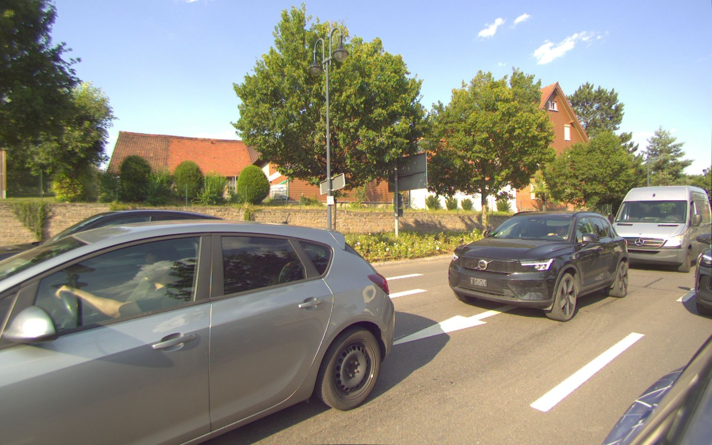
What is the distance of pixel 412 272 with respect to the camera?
10.0 metres

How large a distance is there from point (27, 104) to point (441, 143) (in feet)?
53.1

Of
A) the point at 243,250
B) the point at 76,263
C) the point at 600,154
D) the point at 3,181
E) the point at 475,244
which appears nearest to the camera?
the point at 76,263

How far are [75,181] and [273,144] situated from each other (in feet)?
44.5

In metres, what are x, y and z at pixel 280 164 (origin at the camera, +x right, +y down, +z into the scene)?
(-2.70, -2.00, 14.19)

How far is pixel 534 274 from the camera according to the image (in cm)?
523

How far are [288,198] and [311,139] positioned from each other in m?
13.6

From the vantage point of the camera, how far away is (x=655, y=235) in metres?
10.6

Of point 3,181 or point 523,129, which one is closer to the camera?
point 523,129

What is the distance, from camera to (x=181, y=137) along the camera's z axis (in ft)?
139

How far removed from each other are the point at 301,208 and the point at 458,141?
10612 mm

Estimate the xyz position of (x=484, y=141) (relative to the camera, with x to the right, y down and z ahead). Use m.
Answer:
(6.63, -3.69, 18.27)

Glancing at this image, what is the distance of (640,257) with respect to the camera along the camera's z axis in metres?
10.7

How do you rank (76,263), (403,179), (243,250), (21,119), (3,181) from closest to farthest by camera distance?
(76,263), (243,250), (21,119), (403,179), (3,181)

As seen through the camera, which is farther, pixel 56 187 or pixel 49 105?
pixel 56 187

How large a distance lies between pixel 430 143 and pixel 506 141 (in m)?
4.08

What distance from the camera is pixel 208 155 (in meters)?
40.4

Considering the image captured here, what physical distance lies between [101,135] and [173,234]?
21.4 m

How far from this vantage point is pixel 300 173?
14697 millimetres

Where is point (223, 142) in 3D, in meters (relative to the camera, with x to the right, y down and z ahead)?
(-15.19, -8.71, 43.84)

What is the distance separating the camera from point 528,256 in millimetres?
5311

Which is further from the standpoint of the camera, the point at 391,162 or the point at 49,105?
the point at 391,162

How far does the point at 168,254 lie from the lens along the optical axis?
2.36 meters
